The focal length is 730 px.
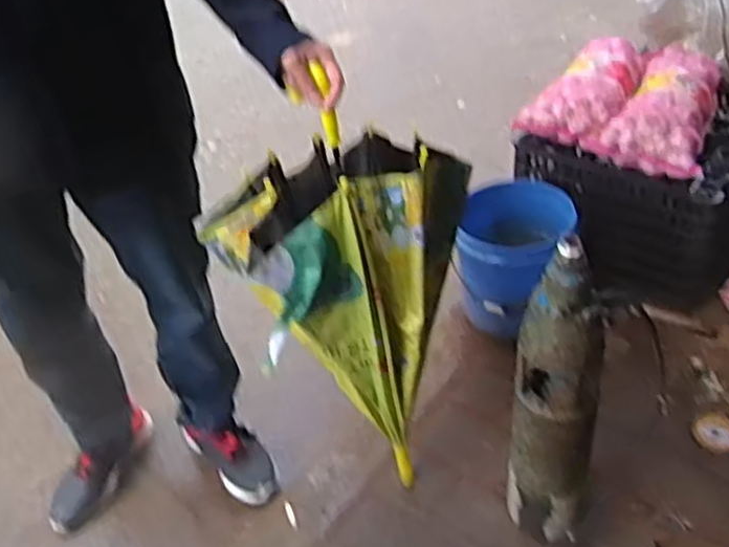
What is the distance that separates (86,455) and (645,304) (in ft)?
4.146

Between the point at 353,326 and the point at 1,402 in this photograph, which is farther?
the point at 1,402

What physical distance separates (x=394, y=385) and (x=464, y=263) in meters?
0.446

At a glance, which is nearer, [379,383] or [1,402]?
[379,383]

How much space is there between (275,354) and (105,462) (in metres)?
0.744

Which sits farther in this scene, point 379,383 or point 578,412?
point 379,383

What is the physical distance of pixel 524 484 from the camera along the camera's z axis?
1176 millimetres

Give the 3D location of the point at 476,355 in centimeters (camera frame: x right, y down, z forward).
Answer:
(25.1, 18.1, 159.9)

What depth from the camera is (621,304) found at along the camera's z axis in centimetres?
163.1

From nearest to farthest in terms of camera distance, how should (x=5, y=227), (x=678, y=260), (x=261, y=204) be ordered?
1. (x=261, y=204)
2. (x=5, y=227)
3. (x=678, y=260)

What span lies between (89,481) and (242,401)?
0.341m

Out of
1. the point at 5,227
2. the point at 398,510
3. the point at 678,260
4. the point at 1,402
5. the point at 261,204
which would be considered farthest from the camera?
the point at 1,402

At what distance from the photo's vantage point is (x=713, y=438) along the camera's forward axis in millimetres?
1380

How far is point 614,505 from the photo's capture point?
128.7cm

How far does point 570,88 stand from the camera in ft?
5.372

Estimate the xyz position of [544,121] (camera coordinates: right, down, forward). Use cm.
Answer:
(41.6, -35.0, 163.0)

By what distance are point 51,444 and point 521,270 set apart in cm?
114.9

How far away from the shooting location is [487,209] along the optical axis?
65.03 inches

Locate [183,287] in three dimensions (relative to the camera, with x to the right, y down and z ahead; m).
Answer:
(-0.298, 0.023, 1.273)

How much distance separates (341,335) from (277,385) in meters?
0.657

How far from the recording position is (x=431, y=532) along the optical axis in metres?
1.302

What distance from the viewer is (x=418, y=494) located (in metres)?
1.404

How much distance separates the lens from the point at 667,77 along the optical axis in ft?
5.285
